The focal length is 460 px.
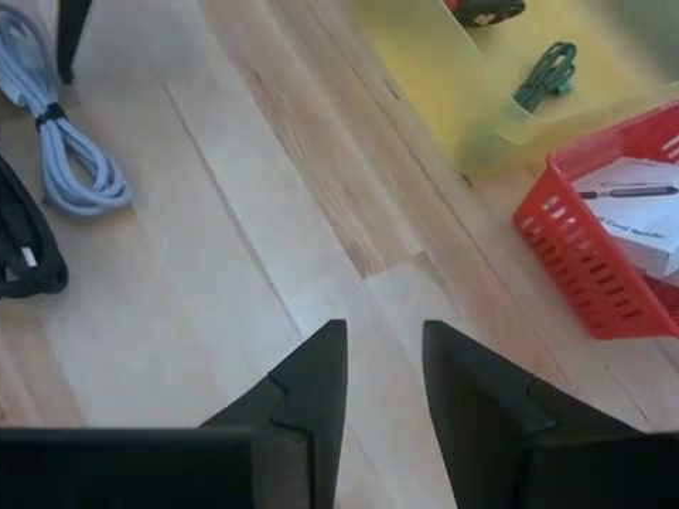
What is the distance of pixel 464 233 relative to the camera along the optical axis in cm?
27.6

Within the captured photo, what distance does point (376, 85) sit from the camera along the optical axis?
0.309m

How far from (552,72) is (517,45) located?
1.84 inches

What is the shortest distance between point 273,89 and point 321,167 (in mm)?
60

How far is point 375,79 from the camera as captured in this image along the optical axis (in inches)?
12.23

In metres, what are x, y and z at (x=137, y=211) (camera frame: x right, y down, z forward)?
(-0.097, -0.021, 0.222)

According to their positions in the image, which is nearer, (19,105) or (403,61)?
(19,105)

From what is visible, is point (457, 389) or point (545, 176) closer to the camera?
point (457, 389)

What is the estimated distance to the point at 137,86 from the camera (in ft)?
0.829

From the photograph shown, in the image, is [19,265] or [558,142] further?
[558,142]

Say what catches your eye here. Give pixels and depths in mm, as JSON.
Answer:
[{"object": "yellow bin", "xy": [580, 71], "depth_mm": 389}]

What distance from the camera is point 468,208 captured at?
28.5cm

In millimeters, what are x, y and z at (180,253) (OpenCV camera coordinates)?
(-76, 0, 219)

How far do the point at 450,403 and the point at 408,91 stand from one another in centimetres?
26.4

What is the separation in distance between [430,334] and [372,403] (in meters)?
0.126

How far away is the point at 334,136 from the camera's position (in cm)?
27.9

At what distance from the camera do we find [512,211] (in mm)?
295

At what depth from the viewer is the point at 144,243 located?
0.217 metres
